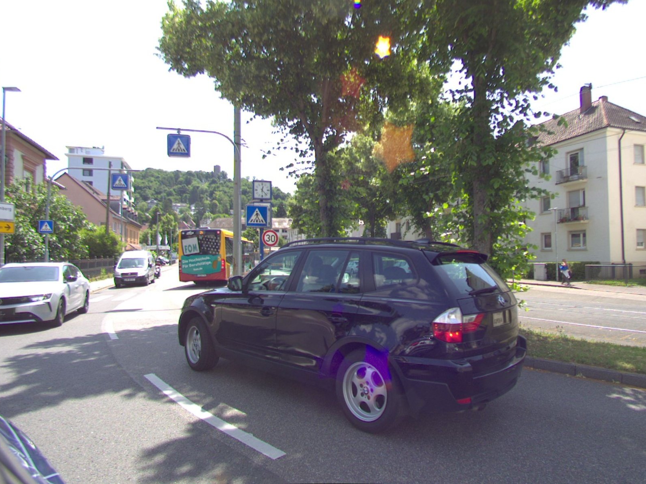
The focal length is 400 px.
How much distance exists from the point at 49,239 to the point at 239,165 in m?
13.6

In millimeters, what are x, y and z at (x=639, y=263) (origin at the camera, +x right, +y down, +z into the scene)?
(21781, 1441, 26886)

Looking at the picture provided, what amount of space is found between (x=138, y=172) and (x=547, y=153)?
66.6 feet

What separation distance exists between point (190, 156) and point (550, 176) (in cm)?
1238

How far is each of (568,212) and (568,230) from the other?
4.22ft

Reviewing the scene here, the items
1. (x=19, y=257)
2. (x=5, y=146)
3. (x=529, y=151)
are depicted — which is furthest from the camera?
(x=5, y=146)

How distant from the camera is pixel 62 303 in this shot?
377 inches

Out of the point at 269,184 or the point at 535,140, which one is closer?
the point at 535,140

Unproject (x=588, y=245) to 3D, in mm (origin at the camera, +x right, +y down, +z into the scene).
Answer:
(18757, 264, 27767)

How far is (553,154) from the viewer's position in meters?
6.67

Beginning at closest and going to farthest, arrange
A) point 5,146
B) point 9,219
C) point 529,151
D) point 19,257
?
point 529,151 < point 9,219 < point 19,257 < point 5,146

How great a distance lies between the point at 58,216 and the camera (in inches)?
941

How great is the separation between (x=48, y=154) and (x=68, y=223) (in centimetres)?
707

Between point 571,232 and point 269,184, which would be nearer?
point 269,184

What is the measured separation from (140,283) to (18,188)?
808 centimetres

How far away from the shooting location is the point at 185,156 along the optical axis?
1542 centimetres

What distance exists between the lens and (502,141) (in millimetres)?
7223

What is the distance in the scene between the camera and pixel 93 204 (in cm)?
5514

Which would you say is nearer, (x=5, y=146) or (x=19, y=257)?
(x=19, y=257)

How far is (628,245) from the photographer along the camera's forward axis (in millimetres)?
26651

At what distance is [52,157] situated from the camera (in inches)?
1129

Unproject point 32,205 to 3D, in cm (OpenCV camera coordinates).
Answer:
(-1589, -193, 2263)

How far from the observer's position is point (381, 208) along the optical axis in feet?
114
